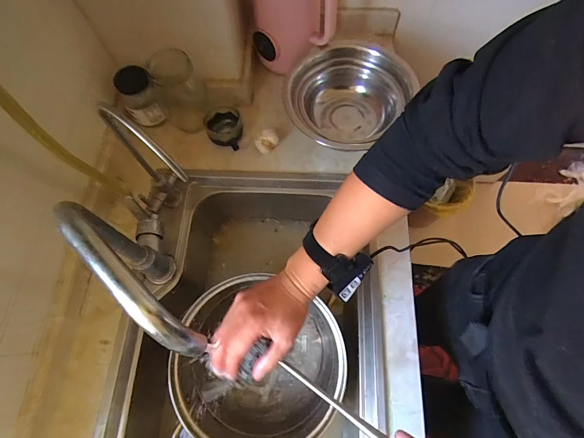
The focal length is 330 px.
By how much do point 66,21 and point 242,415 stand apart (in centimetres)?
80.0

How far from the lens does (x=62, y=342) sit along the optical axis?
530 millimetres

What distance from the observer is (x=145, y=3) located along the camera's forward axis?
551 mm

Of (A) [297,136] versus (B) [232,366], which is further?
(A) [297,136]

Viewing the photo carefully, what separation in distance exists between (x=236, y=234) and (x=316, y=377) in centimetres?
36.4

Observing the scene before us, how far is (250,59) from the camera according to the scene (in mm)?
719

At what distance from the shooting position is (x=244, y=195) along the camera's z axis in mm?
689

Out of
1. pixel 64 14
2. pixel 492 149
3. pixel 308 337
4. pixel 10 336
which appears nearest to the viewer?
pixel 492 149

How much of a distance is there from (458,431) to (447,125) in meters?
0.66

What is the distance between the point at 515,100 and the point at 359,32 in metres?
0.69

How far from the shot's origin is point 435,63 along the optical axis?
0.95 meters

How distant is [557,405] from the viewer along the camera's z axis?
9.88 inches

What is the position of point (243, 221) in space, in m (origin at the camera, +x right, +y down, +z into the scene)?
(-0.116, 0.005, 0.771)

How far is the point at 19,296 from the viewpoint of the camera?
1.623 ft

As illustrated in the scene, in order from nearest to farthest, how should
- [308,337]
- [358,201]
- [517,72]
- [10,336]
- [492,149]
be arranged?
[517,72], [492,149], [358,201], [10,336], [308,337]

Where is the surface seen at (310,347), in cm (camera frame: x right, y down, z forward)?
(4.1, 28.5, 72.3)

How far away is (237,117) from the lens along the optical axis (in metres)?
0.68

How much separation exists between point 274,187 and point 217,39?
0.30 meters

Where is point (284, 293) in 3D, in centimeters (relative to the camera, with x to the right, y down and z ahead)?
(-0.9, 9.4, 41.3)

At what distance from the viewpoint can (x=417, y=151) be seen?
1.057ft

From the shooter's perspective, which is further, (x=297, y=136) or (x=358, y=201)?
(x=297, y=136)

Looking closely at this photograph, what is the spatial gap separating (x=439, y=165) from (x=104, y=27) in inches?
24.61

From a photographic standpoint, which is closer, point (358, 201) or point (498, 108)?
point (498, 108)
